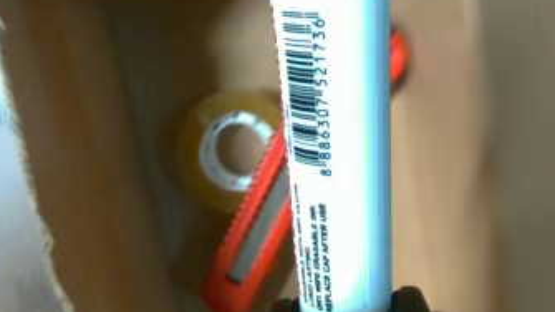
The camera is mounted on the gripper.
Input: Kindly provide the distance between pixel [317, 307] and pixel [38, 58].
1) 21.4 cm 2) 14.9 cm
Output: 2)
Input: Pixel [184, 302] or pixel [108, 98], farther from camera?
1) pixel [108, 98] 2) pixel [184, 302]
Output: 2)
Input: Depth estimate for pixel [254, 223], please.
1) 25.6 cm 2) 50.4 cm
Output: 1)
